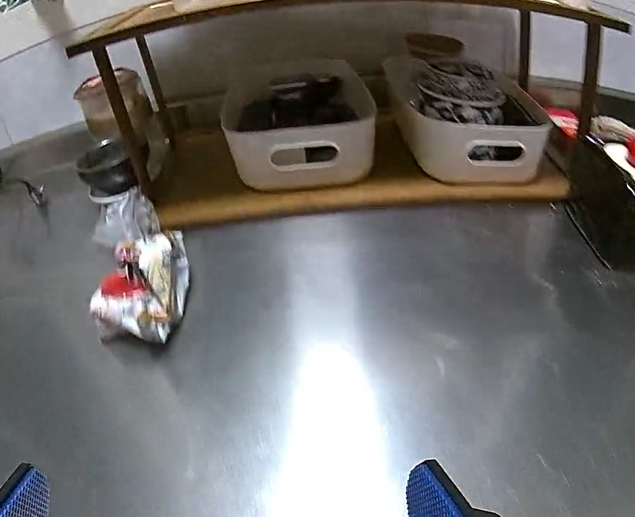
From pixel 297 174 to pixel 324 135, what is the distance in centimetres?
4.7

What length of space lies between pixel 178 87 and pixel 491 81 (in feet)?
1.243

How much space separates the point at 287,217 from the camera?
0.395 metres

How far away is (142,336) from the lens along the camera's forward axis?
28.0 cm

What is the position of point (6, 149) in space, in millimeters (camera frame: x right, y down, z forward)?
(-449, -190, 542)

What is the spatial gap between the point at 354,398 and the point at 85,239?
0.313 meters

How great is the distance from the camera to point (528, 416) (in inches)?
9.25

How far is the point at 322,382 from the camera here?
0.262 m

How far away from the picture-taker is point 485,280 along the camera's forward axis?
32.3cm

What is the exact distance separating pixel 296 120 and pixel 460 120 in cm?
18.2

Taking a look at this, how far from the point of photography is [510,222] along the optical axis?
377mm

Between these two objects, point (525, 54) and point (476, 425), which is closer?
point (476, 425)

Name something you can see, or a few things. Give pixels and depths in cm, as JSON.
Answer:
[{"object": "steel counter", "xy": [370, 340], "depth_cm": 28.5}, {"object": "wooden shelf", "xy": [370, 180], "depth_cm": 42.2}]

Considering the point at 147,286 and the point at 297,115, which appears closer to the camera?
the point at 147,286

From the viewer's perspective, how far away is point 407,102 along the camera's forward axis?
411mm

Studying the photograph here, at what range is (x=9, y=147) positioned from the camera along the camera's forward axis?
542mm

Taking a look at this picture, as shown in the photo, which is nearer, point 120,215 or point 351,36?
point 120,215

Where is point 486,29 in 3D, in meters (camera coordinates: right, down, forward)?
(0.239, -0.313, 0.516)
